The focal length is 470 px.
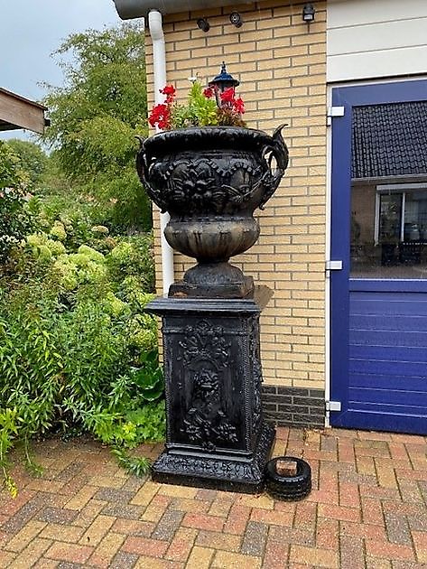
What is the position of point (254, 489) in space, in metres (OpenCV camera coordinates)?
(0.21, 1.06, 2.43)

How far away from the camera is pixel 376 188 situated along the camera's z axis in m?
2.91

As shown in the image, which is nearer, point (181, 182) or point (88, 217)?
point (181, 182)

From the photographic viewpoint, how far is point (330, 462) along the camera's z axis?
8.93 feet

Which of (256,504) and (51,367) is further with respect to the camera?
(51,367)

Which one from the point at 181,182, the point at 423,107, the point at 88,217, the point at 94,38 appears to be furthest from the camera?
the point at 94,38

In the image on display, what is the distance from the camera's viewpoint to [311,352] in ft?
10.2

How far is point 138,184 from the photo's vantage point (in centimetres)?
995

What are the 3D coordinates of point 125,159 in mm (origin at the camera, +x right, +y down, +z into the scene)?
(-2063, -2946, 11062)

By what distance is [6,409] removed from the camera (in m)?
2.57

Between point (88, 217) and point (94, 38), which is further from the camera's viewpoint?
point (94, 38)

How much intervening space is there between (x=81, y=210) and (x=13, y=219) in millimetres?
7030

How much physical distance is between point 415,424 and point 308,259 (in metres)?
1.27

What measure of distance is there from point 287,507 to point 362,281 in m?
1.43

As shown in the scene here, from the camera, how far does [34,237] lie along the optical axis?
5066mm

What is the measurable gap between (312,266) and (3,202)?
8.54 feet

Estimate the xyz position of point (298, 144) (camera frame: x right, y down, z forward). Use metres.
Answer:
(0.53, -0.87, 2.92)

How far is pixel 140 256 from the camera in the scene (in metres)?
6.76

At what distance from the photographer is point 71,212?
30.7 ft

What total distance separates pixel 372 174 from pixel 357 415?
156cm

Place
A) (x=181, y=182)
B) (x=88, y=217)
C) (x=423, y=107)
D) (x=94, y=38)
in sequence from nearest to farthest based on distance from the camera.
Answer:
1. (x=181, y=182)
2. (x=423, y=107)
3. (x=88, y=217)
4. (x=94, y=38)

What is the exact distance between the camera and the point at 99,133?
38.0ft

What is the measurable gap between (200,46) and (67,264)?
336cm
